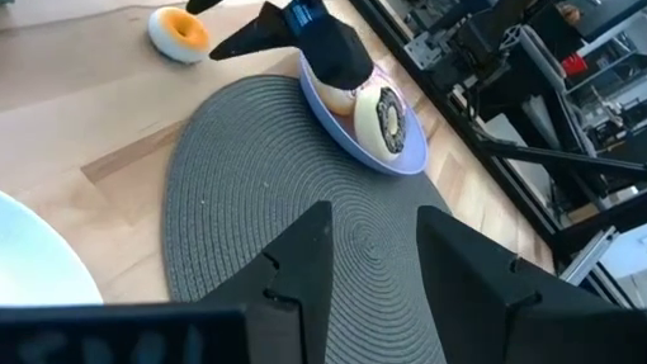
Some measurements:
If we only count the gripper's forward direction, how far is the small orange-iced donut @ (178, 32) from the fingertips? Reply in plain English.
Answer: Only counting the approach direction, the small orange-iced donut @ (178, 32) is forward of the fingertip plane by 240 millimetres.
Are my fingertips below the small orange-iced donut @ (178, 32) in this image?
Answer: Yes.
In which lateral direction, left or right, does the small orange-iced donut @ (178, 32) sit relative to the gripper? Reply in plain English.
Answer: To grasp the small orange-iced donut @ (178, 32), the jaws have to slide left.
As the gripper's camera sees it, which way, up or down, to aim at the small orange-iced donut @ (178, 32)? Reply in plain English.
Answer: To line up on the small orange-iced donut @ (178, 32), the camera view shows the gripper should go up.
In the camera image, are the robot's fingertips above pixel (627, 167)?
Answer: No.
